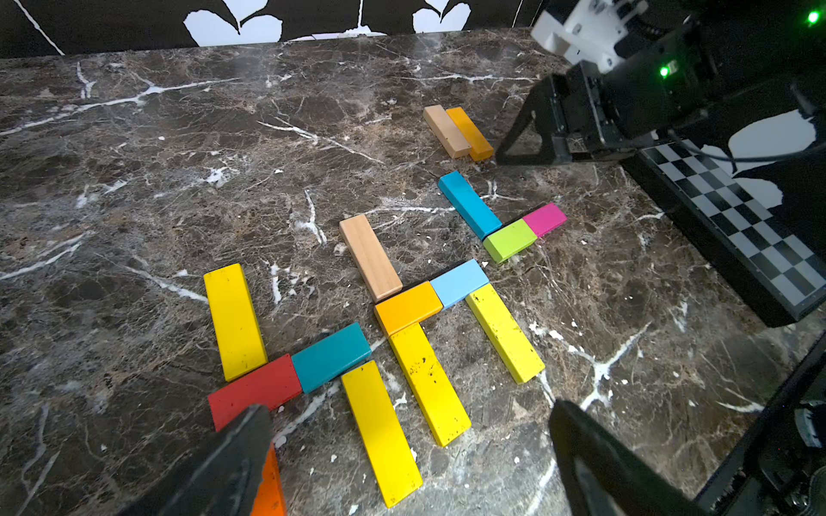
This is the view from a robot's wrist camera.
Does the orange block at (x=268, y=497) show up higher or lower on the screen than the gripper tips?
The orange block at (x=268, y=497) is lower in the shot.
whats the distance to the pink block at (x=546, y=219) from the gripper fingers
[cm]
About 33.3 cm straight-line.
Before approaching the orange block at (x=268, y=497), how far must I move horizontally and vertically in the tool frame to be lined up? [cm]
You'd move 9.1 cm left and 13.5 cm down.
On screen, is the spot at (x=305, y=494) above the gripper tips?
No.
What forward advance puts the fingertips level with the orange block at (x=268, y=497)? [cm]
Something like 3.9 cm.
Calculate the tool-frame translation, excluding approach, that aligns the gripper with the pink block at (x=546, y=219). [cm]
It's 17.7 cm right and 4.4 cm down in the gripper's frame.
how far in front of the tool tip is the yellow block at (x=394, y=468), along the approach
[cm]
5.9 cm more.
